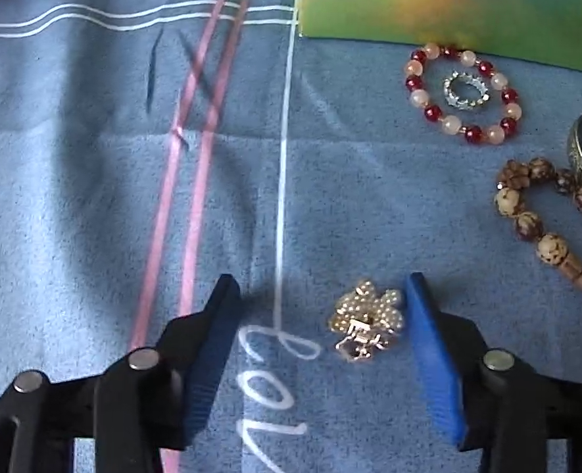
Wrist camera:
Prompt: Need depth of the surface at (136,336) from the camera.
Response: About 12.6 cm

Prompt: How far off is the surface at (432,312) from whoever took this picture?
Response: About 9.8 cm

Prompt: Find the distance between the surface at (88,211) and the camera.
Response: About 14.8 cm

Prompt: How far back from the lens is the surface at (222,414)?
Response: About 11.5 cm

